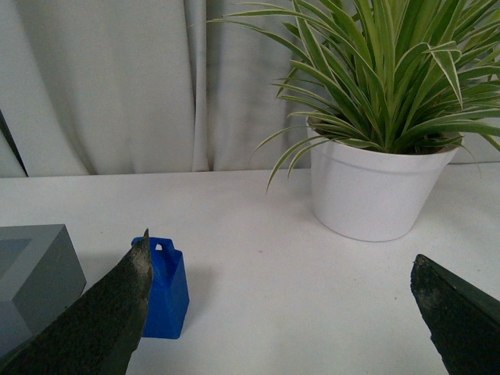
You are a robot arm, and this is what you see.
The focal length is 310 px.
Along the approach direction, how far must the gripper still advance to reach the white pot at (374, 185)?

about 23 cm

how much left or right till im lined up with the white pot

right 13 cm

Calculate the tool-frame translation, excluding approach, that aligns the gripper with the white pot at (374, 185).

right 13 cm, down 10 cm

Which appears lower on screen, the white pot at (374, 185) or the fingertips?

the fingertips

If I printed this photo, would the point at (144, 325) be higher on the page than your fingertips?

no

